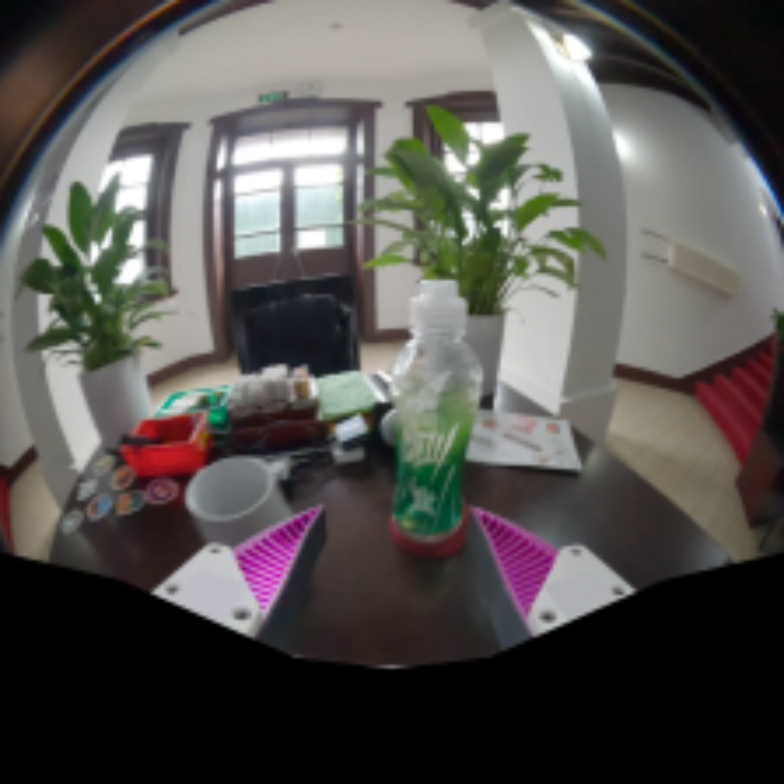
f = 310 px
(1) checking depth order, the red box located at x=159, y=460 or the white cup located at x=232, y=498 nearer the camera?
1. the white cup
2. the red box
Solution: 1
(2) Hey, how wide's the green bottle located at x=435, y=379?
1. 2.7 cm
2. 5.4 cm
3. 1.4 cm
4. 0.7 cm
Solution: 2
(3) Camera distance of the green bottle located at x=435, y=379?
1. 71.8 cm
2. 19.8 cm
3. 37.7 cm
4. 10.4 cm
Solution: 2
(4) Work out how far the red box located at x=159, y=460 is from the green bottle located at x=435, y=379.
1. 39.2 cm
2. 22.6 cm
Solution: 1
